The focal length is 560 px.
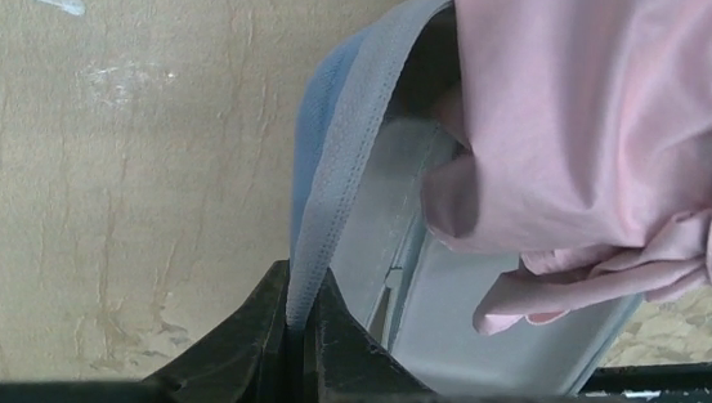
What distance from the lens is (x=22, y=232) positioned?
0.20 metres

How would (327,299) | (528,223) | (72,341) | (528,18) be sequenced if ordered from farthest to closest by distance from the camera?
(72,341) > (528,223) > (528,18) > (327,299)

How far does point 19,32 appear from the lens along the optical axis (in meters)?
0.16

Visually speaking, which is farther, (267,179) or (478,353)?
(478,353)

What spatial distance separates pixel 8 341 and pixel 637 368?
0.29 meters

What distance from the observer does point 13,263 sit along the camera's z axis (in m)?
0.21

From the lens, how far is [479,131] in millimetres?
146

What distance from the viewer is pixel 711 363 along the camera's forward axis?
27.8cm

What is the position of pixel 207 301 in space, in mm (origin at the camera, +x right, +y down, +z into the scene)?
(-61, 41, 229)

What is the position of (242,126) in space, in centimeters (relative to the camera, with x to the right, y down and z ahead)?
(-3.9, -2.5, 18.6)

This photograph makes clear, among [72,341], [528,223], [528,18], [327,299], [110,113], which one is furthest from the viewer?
[72,341]

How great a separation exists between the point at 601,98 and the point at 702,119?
0.02 m

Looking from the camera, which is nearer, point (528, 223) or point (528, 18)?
point (528, 18)

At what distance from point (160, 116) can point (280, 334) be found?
112mm

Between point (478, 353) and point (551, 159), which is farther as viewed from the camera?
point (478, 353)

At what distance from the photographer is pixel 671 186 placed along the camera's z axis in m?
0.14

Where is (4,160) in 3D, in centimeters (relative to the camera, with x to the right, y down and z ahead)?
(-12.1, -1.4, 18.5)

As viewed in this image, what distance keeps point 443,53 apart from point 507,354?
152 millimetres

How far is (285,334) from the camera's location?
0.10 m

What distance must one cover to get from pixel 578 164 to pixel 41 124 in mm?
166

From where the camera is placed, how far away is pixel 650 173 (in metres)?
0.14

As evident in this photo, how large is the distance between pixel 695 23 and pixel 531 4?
0.04 meters

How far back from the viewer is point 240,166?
194 millimetres
